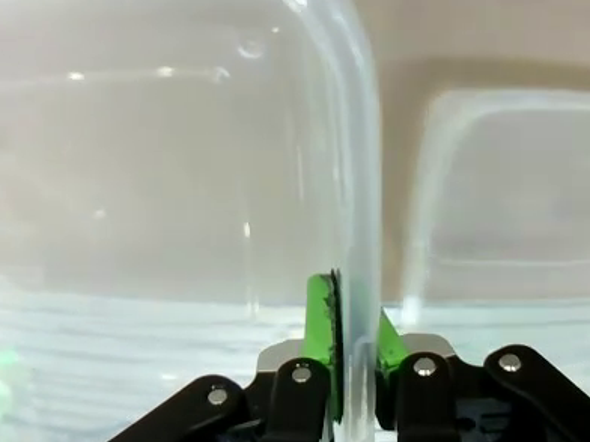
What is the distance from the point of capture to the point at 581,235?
0.417 metres

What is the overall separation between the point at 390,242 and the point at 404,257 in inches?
0.71

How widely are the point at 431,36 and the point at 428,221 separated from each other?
0.457 feet

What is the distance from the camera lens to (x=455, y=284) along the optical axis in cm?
43.4

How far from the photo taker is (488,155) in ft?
1.257

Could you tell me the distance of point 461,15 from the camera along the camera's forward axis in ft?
1.106

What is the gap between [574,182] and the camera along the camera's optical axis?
15.54 inches

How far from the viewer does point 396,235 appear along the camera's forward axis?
16.21 inches

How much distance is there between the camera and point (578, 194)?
0.400 metres

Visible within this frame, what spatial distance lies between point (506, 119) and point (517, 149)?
2.6cm

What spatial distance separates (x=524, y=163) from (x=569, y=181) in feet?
0.150

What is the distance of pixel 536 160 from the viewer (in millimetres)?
386

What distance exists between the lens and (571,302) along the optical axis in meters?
0.448

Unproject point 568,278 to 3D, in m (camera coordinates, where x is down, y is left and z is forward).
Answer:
(0.053, -0.237, 0.436)

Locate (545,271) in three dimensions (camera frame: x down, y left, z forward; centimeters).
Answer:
(4.5, -21.1, 43.1)

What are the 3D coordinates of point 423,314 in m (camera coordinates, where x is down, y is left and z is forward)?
(0.080, -0.107, 0.447)

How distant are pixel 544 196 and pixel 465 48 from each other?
13.7cm
